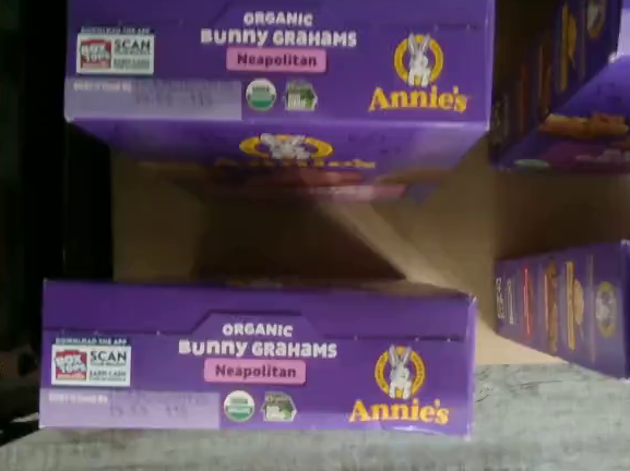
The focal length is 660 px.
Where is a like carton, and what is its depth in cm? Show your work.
Location: (281, 68)
Edges: (65, 87), (489, 96)
Size in the image = √((489 − 65)² + (96 − 87)²) = 424 px
True size ≈ 13.5 cm
Distance = focal length × true size / size in the image = 660 × 13.5 / 424 = 21.0 cm
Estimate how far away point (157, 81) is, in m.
0.212
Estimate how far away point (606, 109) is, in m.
0.272
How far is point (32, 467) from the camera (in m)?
0.479
